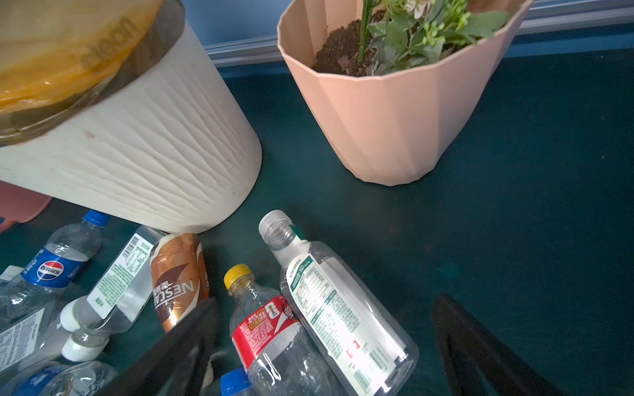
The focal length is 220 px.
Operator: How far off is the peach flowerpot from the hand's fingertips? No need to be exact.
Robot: Measured from the fingertips, the peach flowerpot is 13 centimeters away.
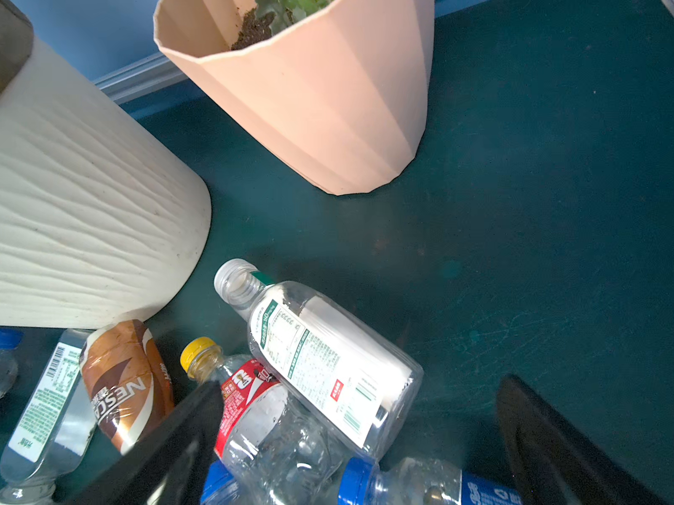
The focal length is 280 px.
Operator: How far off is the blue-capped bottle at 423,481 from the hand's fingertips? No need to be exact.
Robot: Measured from the fingertips, the blue-capped bottle at 423,481 is 12 centimeters away.
